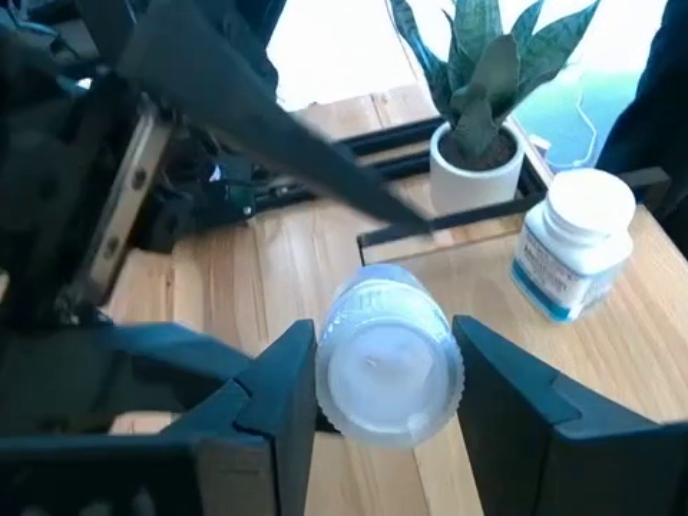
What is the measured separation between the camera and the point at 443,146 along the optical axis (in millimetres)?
480

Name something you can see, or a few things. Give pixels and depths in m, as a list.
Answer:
- white bottle (389, 361): 0.092 m

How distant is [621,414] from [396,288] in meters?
0.050

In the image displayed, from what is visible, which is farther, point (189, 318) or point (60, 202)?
point (189, 318)

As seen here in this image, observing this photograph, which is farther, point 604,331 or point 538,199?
point 538,199

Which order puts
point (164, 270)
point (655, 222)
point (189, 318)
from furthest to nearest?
point (164, 270) > point (189, 318) > point (655, 222)

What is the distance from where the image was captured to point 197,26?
0.118 m

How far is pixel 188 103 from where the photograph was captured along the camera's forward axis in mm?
122

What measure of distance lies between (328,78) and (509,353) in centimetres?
66.7

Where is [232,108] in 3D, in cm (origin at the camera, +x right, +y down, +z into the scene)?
(-3.0, -4.0, 12.5)

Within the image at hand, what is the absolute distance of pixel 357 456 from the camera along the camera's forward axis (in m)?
0.386

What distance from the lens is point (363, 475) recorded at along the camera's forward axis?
1.238ft

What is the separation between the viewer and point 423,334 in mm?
90

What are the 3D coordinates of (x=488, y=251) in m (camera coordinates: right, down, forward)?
(0.095, -0.004, 0.308)

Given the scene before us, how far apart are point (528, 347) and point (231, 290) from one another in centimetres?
32.6

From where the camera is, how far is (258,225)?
1.798ft

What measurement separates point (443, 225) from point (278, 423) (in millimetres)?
275

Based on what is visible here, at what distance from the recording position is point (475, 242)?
0.313m
